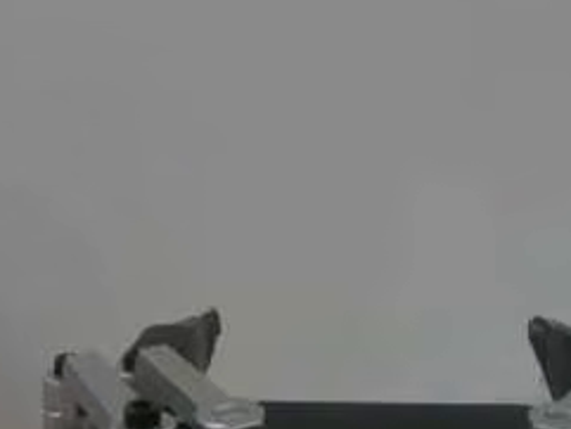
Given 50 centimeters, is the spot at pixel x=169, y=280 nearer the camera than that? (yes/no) no
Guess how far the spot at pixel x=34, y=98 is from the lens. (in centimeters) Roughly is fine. 65 centimeters
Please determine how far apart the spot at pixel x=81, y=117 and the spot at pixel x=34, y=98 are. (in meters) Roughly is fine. 0.04 meters
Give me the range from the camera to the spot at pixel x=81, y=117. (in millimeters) 654 millimeters
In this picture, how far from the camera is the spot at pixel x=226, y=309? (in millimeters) 679 millimeters
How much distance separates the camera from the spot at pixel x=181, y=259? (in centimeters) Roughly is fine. 67 centimeters
